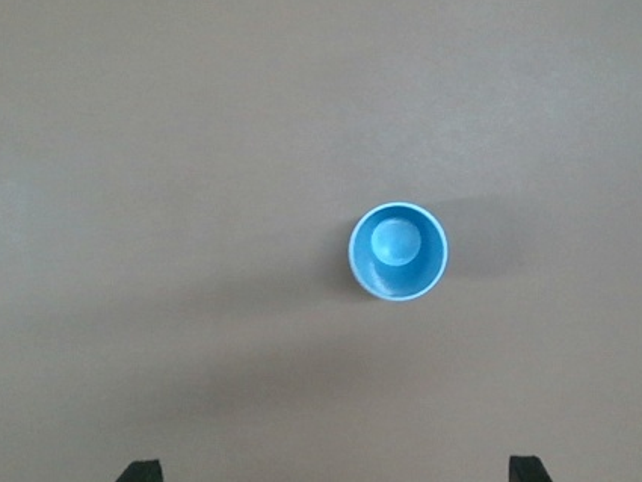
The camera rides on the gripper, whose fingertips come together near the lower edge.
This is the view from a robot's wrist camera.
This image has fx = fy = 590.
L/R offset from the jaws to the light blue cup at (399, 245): 38mm to the right
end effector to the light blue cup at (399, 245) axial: 407mm
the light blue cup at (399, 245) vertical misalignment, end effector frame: 22mm up
